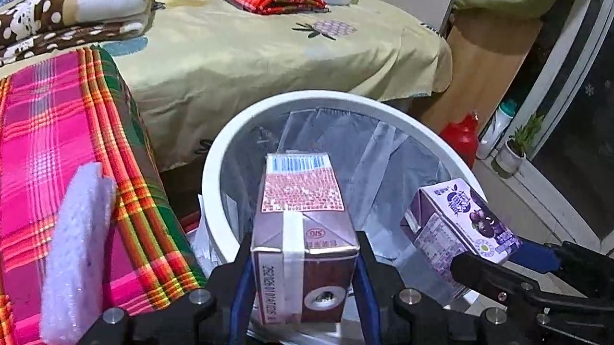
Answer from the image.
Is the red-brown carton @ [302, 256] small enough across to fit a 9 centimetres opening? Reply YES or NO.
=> YES
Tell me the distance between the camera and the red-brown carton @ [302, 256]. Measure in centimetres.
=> 9.4
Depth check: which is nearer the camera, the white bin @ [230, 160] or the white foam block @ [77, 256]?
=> white foam block
